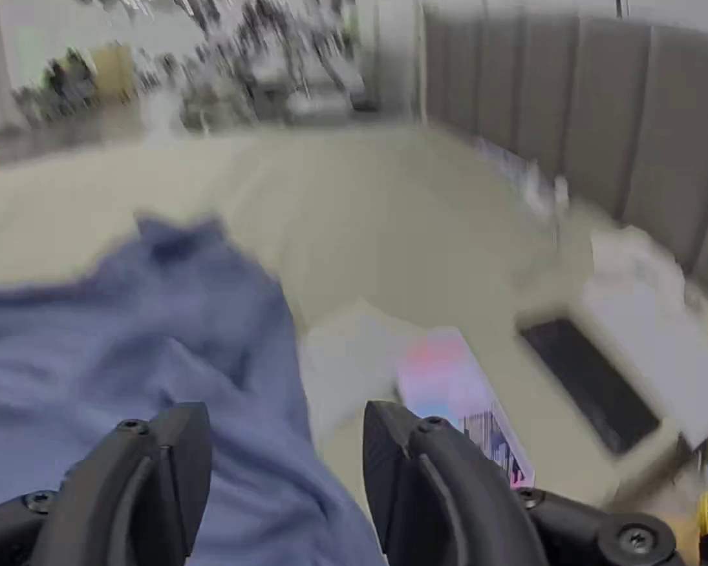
The spot at pixel 386,147 lies at roughly 0.778 meters from the camera.
The distance between the lens and the spot at pixel 526,345 is 0.298 meters.
The photo places the spot at pixel 563,353 at a depth of 0.290 meters.
Between the spot at pixel 319,114 and the spot at pixel 54,478, the lens is nearest to the spot at pixel 54,478.
Taking depth into account, the spot at pixel 54,478 and the spot at pixel 386,147 are 0.797 meters apart.
